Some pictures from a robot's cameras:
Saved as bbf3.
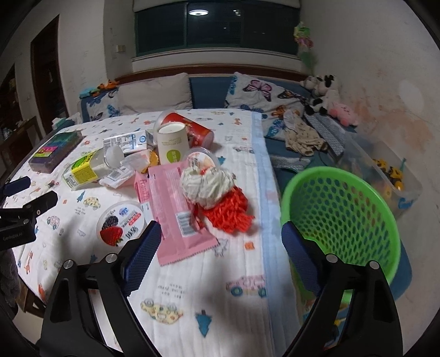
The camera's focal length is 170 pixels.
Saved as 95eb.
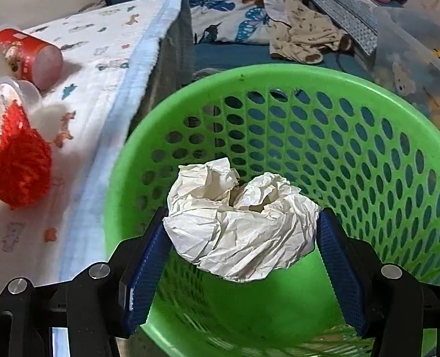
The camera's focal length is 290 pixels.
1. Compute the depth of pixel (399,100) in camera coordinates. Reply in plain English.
The distance between the lens and pixel (399,100) is 224 millimetres.
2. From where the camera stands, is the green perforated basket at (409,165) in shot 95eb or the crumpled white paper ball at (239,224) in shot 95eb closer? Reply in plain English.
Between the crumpled white paper ball at (239,224) in shot 95eb and the green perforated basket at (409,165) in shot 95eb, the nearer to the camera turns out to be the crumpled white paper ball.
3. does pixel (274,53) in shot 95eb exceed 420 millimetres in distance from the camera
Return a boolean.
True
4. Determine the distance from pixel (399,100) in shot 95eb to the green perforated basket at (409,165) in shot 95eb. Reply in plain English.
The straight-line distance between pixel (399,100) in shot 95eb and the green perforated basket at (409,165) in shot 95eb is 60 millimetres.
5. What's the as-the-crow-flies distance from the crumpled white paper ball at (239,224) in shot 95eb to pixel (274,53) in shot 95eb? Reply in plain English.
Straight-line distance, the crumpled white paper ball at (239,224) in shot 95eb to pixel (274,53) in shot 95eb: 896 millimetres.
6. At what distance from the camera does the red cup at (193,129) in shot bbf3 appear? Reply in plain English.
The depth of the red cup at (193,129) in shot bbf3 is 326 millimetres.
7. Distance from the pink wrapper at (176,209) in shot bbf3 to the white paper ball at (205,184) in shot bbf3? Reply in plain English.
As the crow flies, the white paper ball at (205,184) in shot bbf3 to the pink wrapper at (176,209) in shot bbf3 is 52 millimetres.
